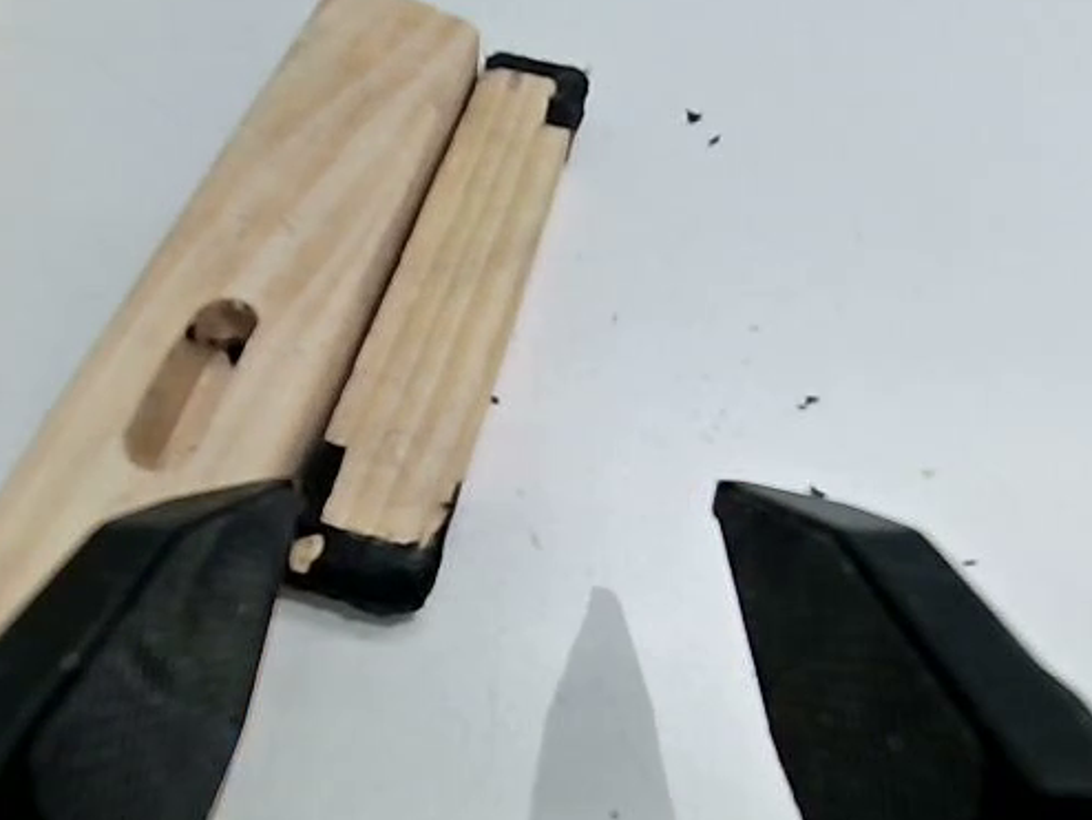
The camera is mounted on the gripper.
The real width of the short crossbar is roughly 2.5 centimeters.
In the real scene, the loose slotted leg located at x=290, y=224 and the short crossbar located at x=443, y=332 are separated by 3.4 centimeters, point to point.
